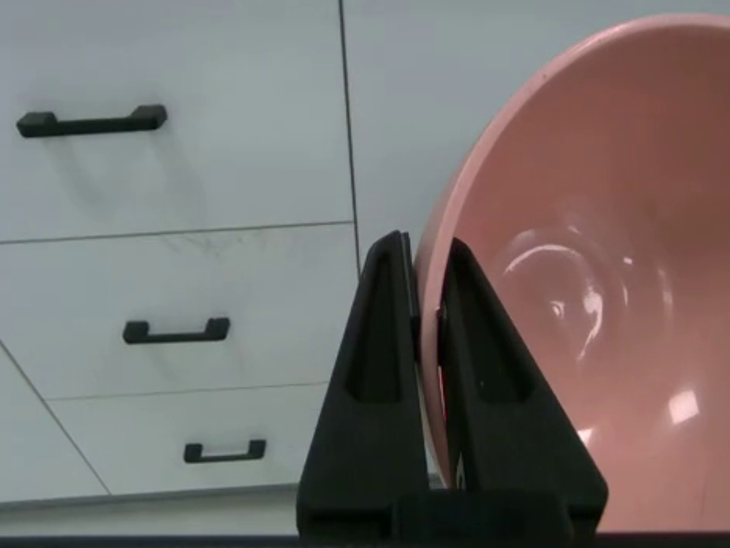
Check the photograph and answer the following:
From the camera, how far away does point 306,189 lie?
427 mm

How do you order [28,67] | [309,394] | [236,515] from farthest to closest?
1. [236,515]
2. [309,394]
3. [28,67]

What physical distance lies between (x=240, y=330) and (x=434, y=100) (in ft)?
0.957

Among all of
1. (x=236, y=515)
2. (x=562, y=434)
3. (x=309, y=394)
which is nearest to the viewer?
(x=562, y=434)

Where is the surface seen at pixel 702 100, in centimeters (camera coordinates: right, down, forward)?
(8.3, -4.2, 12.2)

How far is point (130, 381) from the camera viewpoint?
566mm

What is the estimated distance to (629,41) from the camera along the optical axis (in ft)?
0.357

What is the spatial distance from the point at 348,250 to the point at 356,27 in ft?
0.611

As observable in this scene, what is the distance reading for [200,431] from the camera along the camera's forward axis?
624mm

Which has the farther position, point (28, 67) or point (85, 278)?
point (85, 278)

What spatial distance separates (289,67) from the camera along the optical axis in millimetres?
367

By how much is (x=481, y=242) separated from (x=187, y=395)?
1.682 ft

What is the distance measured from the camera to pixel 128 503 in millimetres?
791

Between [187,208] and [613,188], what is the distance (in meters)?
0.363

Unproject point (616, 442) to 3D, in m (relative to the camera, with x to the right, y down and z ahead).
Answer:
(0.077, 0.052, 0.152)

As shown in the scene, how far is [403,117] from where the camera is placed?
392 mm

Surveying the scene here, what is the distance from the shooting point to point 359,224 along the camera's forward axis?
1.472 ft

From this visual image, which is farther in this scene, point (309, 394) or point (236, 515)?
point (236, 515)

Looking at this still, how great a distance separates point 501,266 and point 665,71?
67 millimetres

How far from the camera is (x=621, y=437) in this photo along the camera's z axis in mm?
153

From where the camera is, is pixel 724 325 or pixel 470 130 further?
pixel 470 130

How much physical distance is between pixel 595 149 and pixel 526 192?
2.2cm

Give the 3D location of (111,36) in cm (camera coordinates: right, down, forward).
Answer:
(-17.1, -16.0, 35.4)
